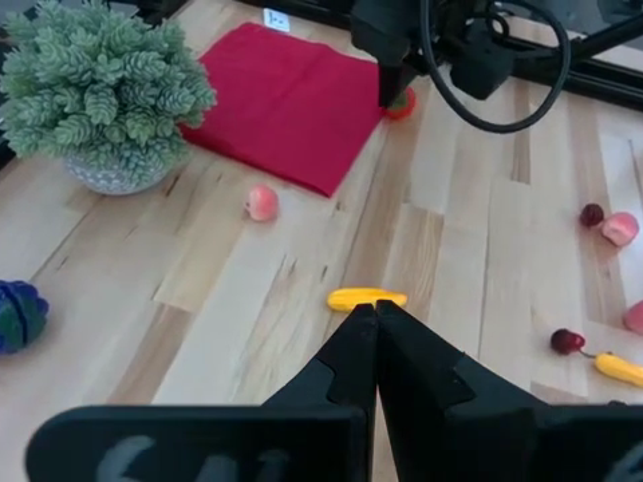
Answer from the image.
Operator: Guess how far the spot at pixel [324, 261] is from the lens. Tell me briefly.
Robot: Roughly 0.379 m from the viewpoint.
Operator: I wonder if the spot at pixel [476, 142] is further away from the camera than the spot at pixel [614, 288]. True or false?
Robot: true
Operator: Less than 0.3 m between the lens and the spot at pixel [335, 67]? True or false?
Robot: false
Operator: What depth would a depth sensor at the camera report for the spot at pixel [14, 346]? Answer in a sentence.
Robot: It's roughly 0.285 m from the lens.
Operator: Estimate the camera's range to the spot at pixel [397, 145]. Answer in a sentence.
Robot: That's 0.484 m.
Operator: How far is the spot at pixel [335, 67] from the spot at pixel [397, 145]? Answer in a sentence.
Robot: They're about 0.146 m apart.
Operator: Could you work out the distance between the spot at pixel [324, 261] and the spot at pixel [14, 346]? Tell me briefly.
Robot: Just about 0.230 m.
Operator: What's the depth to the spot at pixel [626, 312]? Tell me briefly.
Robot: 0.383 m or so.
